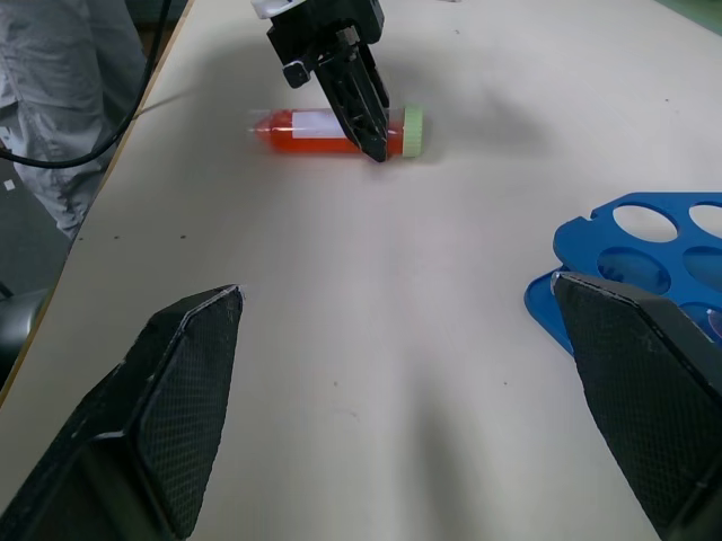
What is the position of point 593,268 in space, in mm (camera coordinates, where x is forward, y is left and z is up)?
(160, -87, -1)

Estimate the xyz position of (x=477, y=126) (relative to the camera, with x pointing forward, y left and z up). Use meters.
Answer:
(0.311, -0.086, 0.097)

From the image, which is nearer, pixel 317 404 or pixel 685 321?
pixel 685 321

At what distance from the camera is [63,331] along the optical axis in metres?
0.20

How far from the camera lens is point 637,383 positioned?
7.2 centimetres

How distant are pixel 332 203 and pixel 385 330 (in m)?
0.09

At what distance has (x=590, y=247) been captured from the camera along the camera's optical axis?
16.9 centimetres

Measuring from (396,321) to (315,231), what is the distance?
71 millimetres

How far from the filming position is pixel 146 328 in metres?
0.07

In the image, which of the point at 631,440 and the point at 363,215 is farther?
the point at 363,215

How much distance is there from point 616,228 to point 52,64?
96.5 cm

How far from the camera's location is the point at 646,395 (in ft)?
0.23

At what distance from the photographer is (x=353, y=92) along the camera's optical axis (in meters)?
0.24

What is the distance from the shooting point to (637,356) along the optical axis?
0.07 meters

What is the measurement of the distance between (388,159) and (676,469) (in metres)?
0.24

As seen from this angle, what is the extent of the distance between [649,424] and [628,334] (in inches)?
0.57

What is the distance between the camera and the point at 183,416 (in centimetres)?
6.8

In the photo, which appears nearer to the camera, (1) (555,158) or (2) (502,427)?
(2) (502,427)

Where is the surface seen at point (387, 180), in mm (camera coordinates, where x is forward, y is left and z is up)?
(273, -20, 52)

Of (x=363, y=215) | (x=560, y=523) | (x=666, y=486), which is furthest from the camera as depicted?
(x=363, y=215)

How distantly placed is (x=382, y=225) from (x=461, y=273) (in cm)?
5.1

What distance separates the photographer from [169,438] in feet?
0.21

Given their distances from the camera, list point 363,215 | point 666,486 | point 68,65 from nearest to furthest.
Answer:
point 666,486 < point 363,215 < point 68,65
